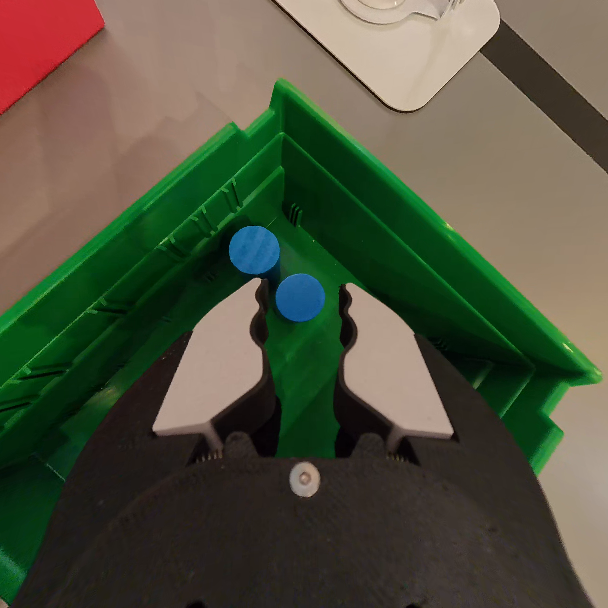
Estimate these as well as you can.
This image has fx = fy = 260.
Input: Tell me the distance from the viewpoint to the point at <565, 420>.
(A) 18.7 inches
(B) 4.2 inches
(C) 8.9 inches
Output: C
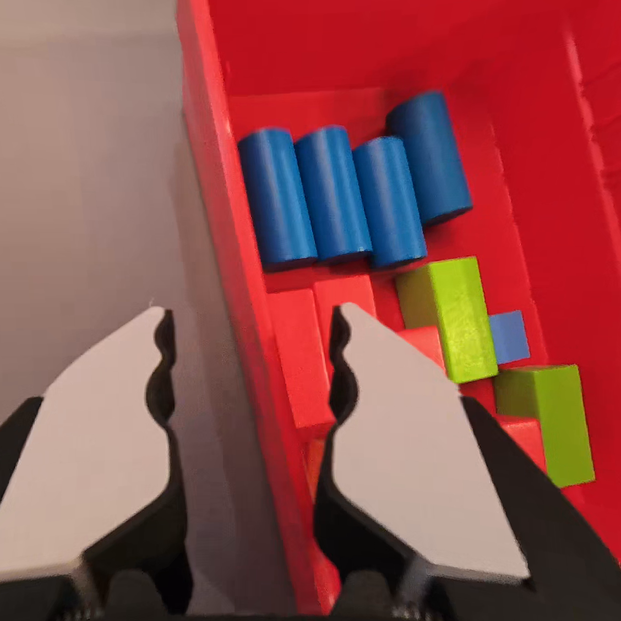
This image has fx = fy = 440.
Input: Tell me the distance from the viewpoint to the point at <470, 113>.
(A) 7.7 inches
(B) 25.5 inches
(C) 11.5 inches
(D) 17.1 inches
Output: C
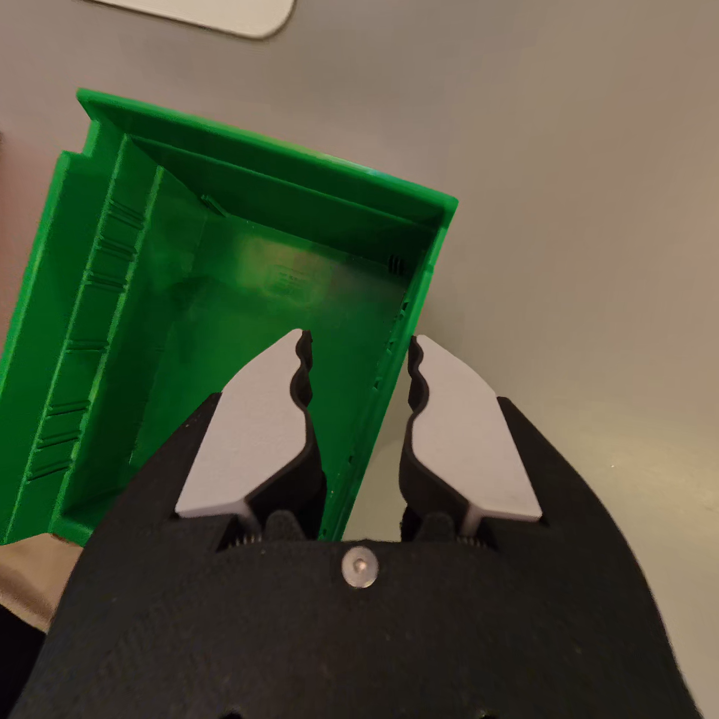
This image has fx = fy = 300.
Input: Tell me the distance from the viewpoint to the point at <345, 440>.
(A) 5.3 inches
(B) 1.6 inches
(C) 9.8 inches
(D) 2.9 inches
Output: C
